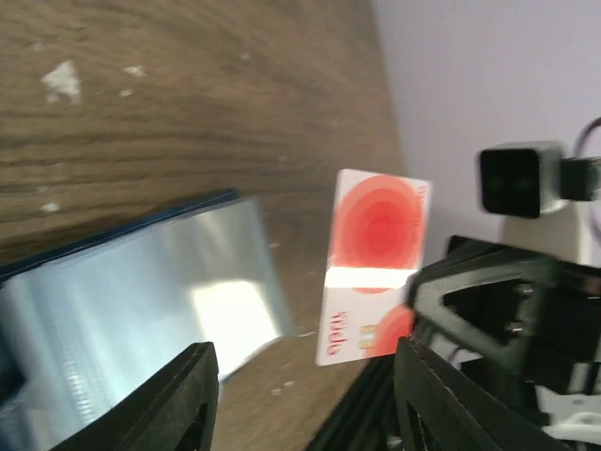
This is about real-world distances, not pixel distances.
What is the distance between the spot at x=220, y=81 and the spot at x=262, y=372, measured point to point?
20.5cm
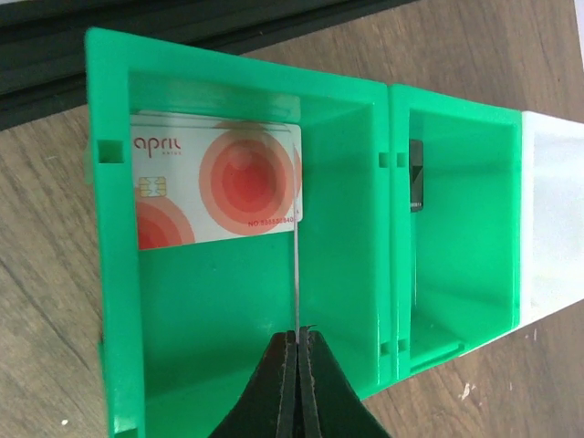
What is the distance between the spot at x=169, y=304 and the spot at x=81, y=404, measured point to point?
6.1cm
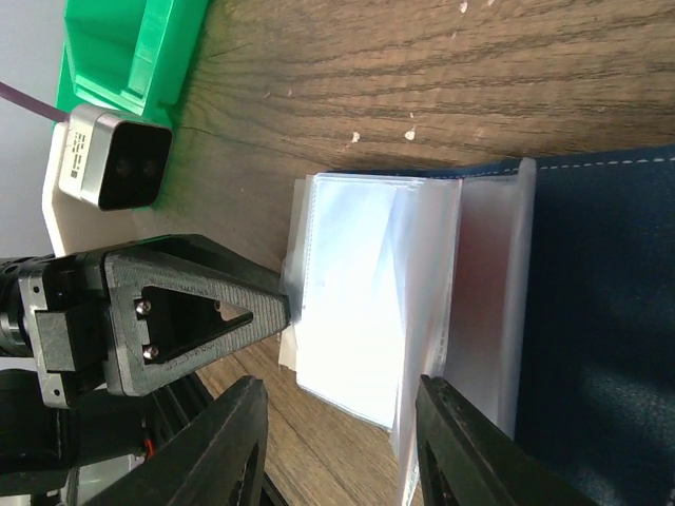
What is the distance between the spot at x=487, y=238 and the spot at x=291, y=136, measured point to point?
14.1cm
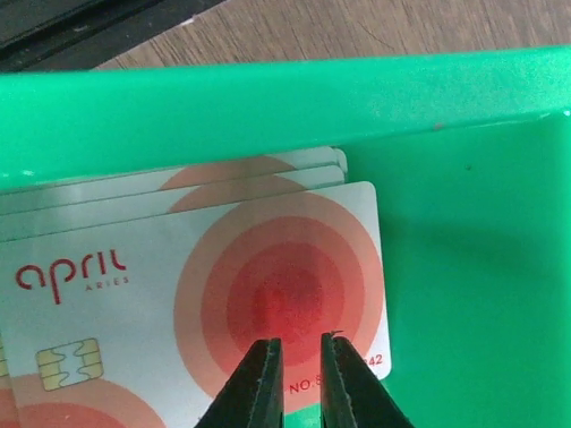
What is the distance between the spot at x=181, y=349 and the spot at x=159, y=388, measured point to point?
0.9cm
